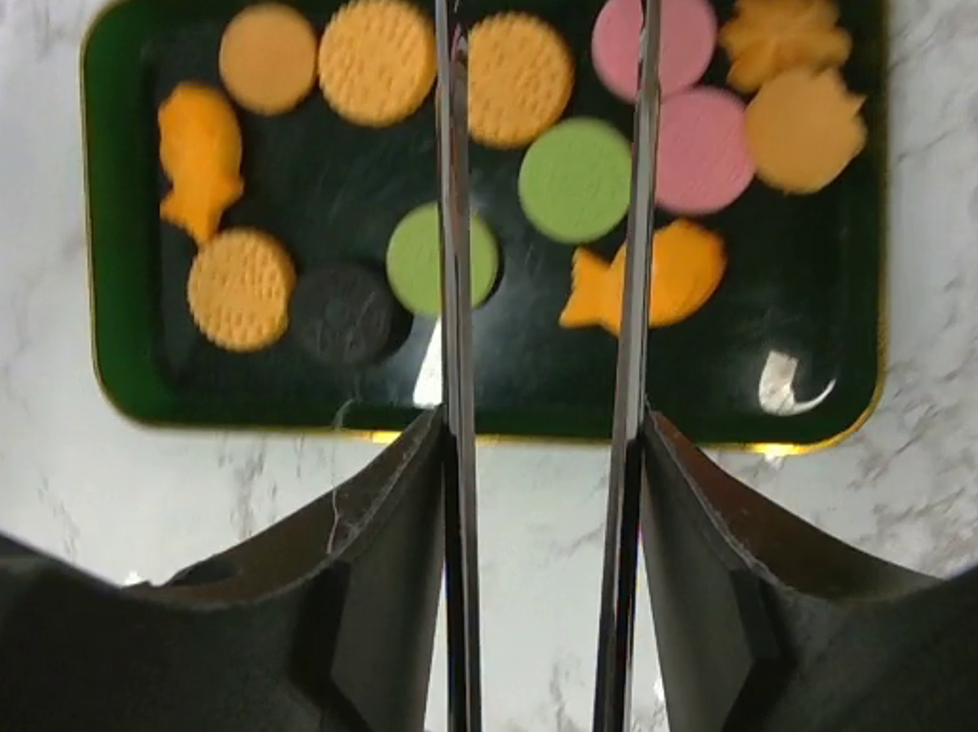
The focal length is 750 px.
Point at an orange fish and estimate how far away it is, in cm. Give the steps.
Pixel: (198, 124)
Endpoints: (199, 84), (202, 242)
Size in pixels = sqrt((202 - 199)^2 + (242 - 84)^2) = 158 px
Physical size ≈ 6.4 cm
Depth = focal length * physical size / size in pixels = 750 * 6.4 / 158 = 30.4 cm
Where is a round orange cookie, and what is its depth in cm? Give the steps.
Pixel: (520, 67)
Endpoints: (520, 14), (520, 145)
Size in pixels = 145 - 14 = 131 px
Physical size ≈ 4.9 cm
Depth = focal length * physical size / size in pixels = 750 * 4.9 / 131 = 28.1 cm
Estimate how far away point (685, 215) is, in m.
0.28
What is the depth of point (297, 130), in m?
0.31
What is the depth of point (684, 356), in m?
0.28
